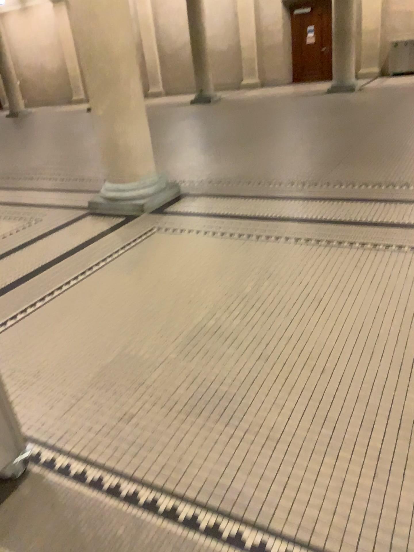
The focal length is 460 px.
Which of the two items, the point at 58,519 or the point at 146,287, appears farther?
the point at 146,287

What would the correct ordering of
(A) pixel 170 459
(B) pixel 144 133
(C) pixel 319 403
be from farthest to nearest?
1. (B) pixel 144 133
2. (C) pixel 319 403
3. (A) pixel 170 459

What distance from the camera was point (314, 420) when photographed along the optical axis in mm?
1839

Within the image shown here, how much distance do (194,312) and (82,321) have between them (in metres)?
0.69

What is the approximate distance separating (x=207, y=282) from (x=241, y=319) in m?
0.53

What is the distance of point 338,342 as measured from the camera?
2299 millimetres

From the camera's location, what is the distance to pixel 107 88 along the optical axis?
4.27 metres

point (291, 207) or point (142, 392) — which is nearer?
point (142, 392)

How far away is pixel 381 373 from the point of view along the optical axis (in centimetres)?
201

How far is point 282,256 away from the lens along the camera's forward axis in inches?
131

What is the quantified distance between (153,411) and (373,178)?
3797mm

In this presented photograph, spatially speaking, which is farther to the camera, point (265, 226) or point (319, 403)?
point (265, 226)

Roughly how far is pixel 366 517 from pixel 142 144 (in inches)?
160

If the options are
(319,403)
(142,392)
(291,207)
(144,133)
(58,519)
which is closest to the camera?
(58,519)

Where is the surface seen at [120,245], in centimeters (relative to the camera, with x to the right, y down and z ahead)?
(-72, -20, 388)

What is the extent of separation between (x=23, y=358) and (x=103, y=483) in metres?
1.08

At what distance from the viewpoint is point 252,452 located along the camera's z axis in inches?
68.3

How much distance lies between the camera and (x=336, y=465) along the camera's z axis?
1627 mm

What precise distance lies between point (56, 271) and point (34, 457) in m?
1.95

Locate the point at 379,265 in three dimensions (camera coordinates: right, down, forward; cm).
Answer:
(112, -3, 295)

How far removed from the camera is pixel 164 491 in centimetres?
161

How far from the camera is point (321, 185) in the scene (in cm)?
483

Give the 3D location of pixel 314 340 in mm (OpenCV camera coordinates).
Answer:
(554, 360, 2338)
